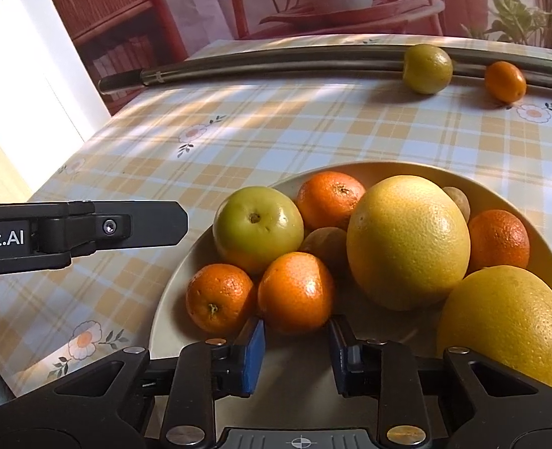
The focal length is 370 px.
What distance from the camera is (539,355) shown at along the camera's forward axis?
9.3 cm

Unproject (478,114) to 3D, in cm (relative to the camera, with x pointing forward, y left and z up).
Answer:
(27.2, -16.8, 9.3)

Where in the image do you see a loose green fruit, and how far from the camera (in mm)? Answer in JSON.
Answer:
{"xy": [427, 68], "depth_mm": 284}

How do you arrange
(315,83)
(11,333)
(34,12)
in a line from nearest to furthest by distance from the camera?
(11,333)
(315,83)
(34,12)

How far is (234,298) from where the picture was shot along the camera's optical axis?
0.578 ft

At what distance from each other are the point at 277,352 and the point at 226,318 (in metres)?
0.030

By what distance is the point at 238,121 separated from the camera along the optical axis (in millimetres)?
362

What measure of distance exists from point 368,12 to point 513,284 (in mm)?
687

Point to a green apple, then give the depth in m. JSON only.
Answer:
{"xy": [257, 226], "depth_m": 0.186}

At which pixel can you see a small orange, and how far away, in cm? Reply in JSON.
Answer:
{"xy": [506, 81], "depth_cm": 25.6}

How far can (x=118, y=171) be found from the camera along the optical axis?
36.6 centimetres

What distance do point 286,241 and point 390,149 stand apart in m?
0.132

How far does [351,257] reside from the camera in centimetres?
16.1

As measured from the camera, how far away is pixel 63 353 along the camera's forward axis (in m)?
0.221

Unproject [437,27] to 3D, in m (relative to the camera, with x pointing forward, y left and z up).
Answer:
(0.668, -0.337, 0.424)

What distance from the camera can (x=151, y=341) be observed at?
0.568 feet

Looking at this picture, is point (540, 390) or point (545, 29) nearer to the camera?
point (540, 390)

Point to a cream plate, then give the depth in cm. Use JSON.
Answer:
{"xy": [547, 260], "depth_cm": 14.1}

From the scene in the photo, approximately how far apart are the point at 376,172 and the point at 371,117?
0.352ft

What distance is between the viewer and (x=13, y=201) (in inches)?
38.97

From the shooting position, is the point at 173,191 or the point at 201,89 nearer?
the point at 173,191
